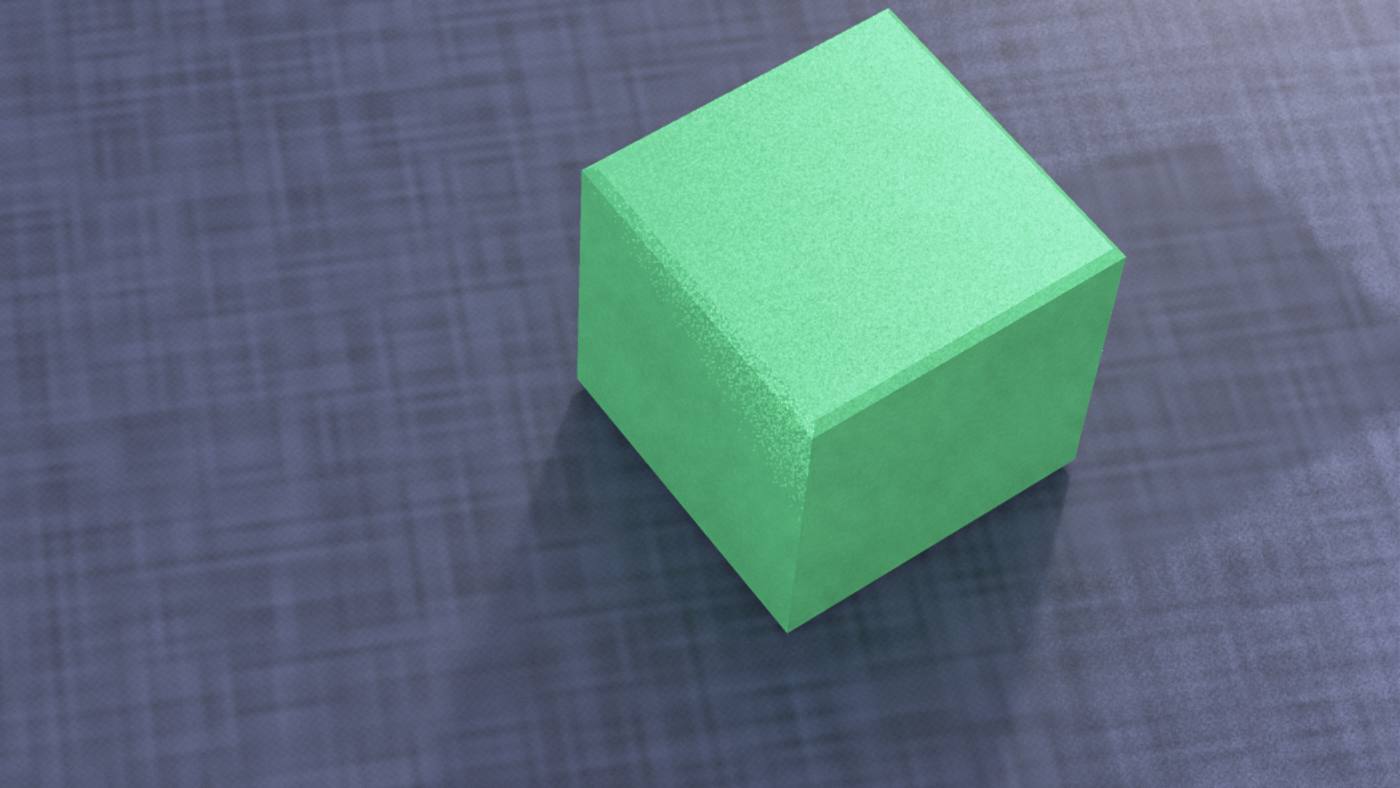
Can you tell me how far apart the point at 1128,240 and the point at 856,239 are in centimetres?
7.2

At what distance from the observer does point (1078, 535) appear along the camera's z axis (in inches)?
16.28

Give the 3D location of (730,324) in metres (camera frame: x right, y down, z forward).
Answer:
(0.004, -0.008, 0.373)

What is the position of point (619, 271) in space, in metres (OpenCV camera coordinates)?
(-0.010, -0.015, 0.392)

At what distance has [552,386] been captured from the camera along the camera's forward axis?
1.388ft

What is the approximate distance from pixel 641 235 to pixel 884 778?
72 mm

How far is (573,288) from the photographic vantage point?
17.01 inches

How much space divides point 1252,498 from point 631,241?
9.2 cm

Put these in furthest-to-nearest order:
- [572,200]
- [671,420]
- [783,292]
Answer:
[572,200] → [671,420] → [783,292]

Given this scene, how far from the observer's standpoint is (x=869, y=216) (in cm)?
38.3

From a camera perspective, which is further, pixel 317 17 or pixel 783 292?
pixel 317 17

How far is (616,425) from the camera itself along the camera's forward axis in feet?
1.373

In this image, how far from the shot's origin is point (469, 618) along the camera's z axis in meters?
0.403

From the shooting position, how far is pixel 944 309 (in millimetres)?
376

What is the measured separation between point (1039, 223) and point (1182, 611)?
5.7cm

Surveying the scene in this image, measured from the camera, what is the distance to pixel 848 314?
0.375 meters

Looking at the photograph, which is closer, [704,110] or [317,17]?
[704,110]
